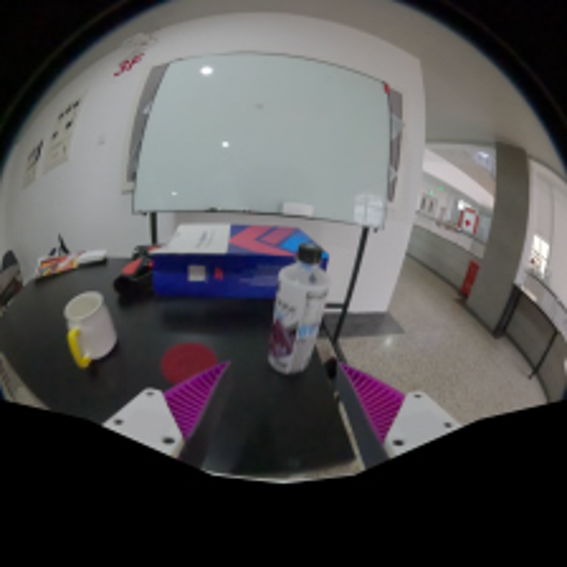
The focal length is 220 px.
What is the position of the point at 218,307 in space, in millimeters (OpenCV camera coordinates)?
(-138, 53, 455)

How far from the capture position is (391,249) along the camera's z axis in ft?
5.29

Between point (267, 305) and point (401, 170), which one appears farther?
point (401, 170)

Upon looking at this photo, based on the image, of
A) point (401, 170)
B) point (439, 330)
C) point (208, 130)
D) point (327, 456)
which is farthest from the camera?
point (439, 330)

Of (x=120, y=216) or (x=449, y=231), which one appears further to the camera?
(x=449, y=231)

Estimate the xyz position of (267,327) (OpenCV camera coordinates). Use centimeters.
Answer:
(-3.2, 8.6, 41.9)

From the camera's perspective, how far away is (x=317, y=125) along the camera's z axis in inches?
31.89

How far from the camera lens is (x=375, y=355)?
59.19 inches

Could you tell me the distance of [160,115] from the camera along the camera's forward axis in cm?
66.2

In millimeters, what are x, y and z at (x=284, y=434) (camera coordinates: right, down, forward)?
(1, 186, 225)

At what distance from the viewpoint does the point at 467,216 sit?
10.263 ft

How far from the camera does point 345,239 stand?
4.806 ft

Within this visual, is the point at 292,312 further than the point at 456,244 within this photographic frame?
No

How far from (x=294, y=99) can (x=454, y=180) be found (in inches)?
179.31

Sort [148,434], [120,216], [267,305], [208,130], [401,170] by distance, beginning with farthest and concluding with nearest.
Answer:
[401,170]
[120,216]
[208,130]
[267,305]
[148,434]

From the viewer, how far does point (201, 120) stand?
72.0cm

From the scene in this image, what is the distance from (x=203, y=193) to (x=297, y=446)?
0.94 metres

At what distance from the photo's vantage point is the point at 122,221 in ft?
3.95

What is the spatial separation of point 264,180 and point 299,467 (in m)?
0.95

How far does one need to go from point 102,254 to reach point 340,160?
3.460ft

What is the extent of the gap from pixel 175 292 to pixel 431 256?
4.82 m

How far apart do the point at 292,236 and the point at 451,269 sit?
417.6cm

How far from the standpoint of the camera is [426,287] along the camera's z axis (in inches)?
116.38
